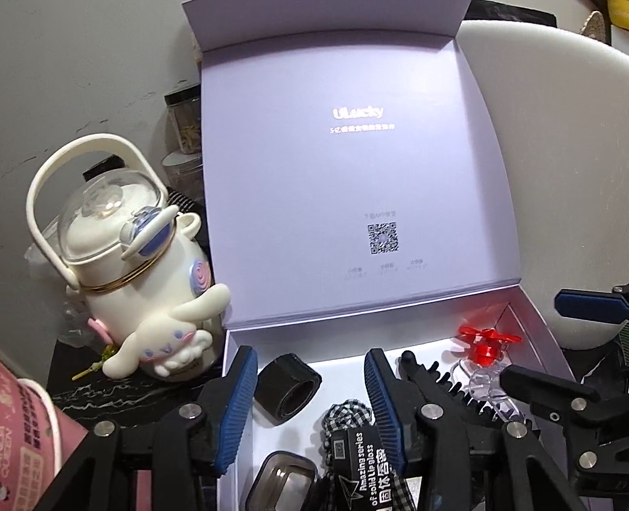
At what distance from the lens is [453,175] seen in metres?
0.190

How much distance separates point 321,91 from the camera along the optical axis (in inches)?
7.53

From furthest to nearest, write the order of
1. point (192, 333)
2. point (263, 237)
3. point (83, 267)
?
point (263, 237), point (192, 333), point (83, 267)

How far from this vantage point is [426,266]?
0.188 meters

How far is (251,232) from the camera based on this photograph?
7.39 inches

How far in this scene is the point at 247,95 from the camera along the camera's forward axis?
191mm

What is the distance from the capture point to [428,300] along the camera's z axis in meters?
0.189

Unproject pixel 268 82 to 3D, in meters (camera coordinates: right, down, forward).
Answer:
(-0.033, -0.129, 0.192)

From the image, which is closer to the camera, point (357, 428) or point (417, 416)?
point (417, 416)

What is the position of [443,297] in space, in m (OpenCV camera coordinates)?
(0.089, 0.028, 0.189)

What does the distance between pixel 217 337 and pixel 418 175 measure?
0.179 meters

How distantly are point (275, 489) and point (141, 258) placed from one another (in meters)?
0.142

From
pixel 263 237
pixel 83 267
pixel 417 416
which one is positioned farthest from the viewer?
pixel 263 237

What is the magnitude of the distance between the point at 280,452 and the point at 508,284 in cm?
19.5

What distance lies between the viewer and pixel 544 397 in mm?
91

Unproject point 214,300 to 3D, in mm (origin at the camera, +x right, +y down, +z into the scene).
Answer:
(-59, 26, 167)

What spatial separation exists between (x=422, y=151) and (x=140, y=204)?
18.4 centimetres

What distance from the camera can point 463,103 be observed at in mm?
192

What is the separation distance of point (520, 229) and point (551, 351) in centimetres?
9.6

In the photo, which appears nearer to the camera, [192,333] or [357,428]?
[357,428]

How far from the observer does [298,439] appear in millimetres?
175

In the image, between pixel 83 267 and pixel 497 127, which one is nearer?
pixel 83 267

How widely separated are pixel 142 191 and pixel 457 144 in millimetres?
216
